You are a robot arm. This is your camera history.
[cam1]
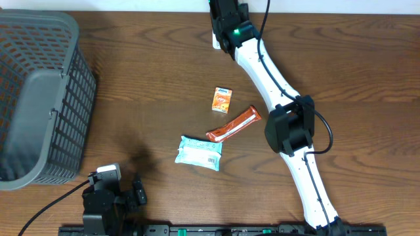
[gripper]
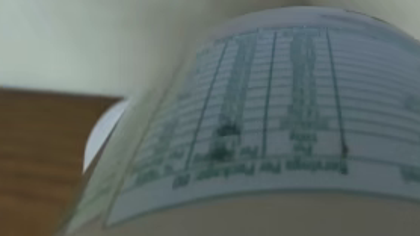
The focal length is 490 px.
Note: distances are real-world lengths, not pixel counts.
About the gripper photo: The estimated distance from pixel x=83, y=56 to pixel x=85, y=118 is 3.9 cm.
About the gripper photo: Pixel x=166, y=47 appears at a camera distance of 23.7 cm.
